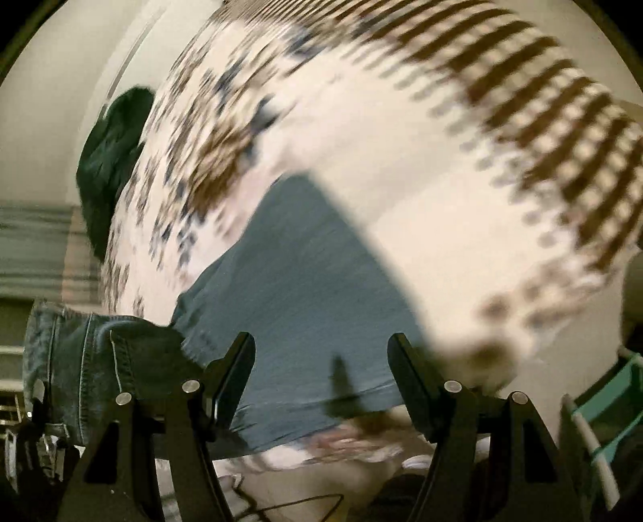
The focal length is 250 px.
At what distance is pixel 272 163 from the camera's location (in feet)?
0.786

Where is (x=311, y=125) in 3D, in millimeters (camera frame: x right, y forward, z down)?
(-12, 212, -139)

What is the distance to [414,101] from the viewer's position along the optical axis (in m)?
0.158

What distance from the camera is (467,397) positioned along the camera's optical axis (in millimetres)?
62

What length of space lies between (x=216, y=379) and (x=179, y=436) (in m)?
0.033

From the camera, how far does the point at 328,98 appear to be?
0.203 m

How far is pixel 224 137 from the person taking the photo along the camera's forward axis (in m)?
0.302

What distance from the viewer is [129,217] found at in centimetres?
66.4

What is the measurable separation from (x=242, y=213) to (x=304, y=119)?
12.3cm

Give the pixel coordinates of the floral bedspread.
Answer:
(422, 201)

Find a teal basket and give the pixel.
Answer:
(611, 402)

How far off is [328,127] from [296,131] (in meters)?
0.040

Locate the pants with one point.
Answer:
[306,297]

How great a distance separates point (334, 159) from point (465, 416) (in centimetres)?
20.2

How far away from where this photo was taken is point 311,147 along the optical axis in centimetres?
21.0

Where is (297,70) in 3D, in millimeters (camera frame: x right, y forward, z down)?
(-33, 232, -246)

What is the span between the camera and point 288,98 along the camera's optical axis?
0.234 m
